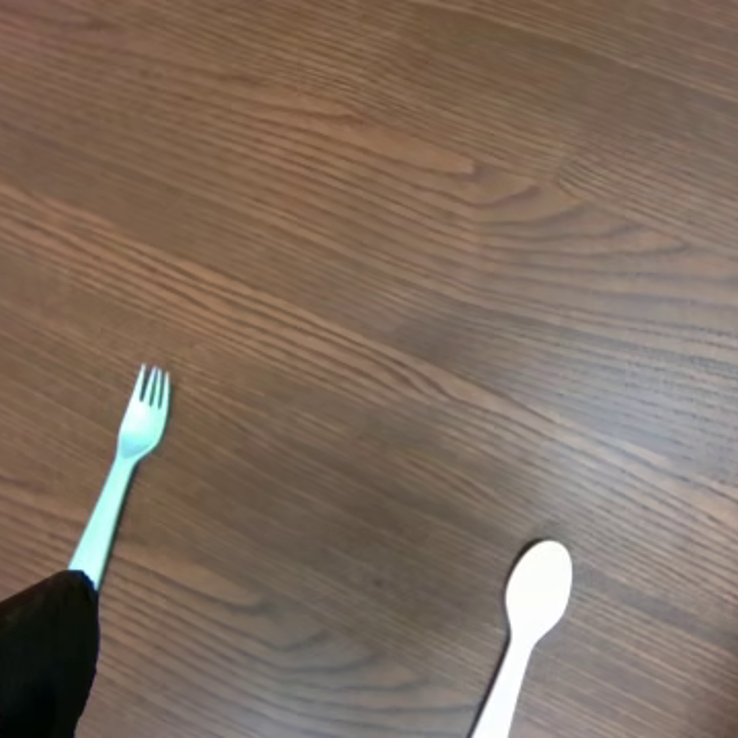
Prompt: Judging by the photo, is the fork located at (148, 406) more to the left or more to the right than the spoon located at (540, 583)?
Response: left

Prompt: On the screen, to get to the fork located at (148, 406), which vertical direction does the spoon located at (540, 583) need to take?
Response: up

